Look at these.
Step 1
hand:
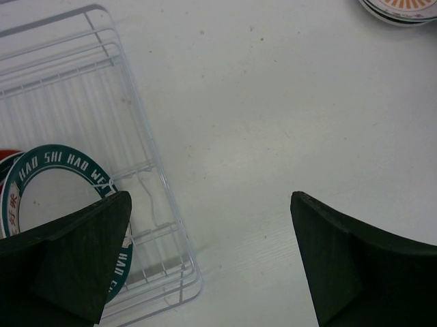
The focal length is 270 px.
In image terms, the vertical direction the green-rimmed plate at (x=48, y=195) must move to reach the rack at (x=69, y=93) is up.
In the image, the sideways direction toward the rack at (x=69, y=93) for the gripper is left.
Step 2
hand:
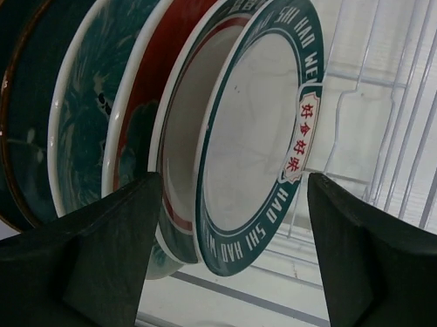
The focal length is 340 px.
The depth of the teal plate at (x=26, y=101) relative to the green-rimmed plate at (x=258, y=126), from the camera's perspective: closer.
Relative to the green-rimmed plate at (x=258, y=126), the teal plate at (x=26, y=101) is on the left in the image.
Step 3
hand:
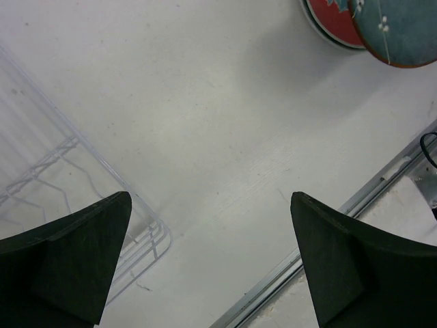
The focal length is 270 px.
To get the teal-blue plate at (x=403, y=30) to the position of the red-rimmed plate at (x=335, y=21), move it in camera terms 0.018m left, 0.088m up and 0.139m forward.
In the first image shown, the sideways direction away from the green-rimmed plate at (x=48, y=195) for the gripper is right.
